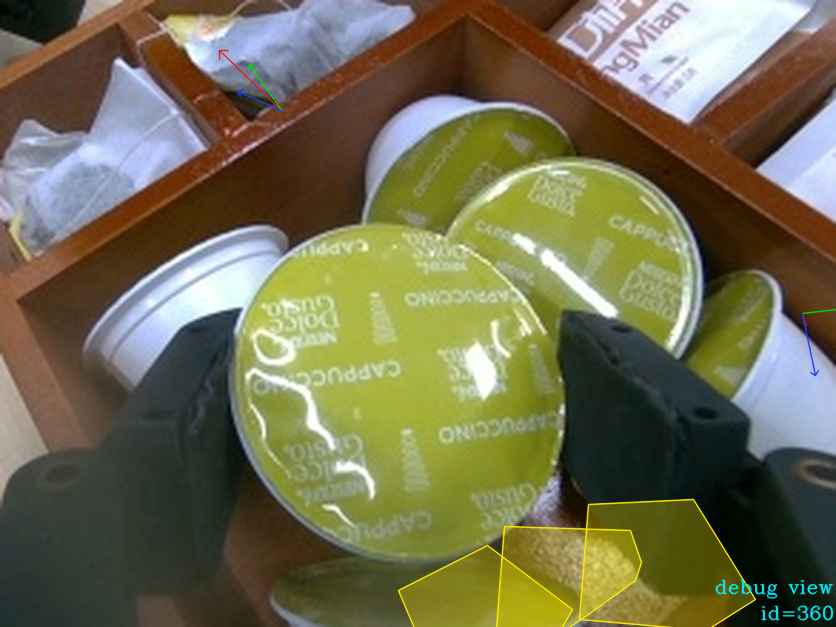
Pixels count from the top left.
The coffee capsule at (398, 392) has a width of two inches.
